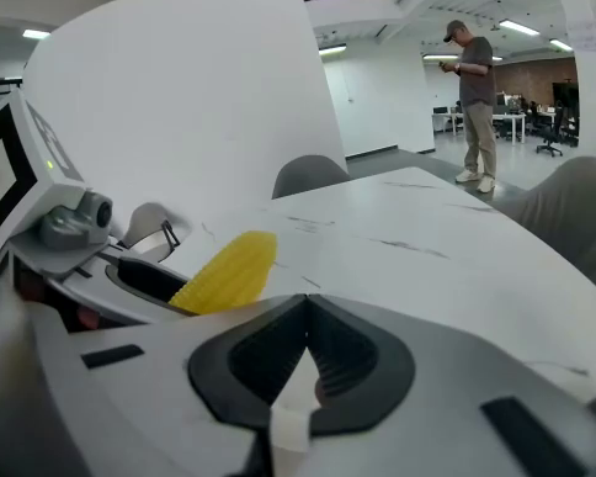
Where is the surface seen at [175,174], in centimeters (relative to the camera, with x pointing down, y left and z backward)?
(-50.1, 103.4, -133.8)

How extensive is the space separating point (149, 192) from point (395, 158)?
385.4 cm

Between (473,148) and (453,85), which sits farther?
(453,85)

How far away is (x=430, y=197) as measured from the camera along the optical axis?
1.029 ft

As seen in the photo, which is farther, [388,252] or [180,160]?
[180,160]

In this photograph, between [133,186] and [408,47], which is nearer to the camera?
[133,186]

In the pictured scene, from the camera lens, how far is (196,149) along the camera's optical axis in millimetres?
1234

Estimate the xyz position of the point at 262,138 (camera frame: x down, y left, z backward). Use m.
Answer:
(-0.705, 0.259, -1.193)

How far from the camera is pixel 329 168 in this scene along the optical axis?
754 millimetres

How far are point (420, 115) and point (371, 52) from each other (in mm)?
1816

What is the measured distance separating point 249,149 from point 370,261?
1.287 meters

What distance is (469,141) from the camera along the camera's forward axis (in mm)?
1275

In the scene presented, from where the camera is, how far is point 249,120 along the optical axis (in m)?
1.122

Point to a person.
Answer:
(474, 104)

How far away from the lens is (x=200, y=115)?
1096 millimetres

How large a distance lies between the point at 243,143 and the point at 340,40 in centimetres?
365.0

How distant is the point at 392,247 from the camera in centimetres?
24.8

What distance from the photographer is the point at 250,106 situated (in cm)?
107.0
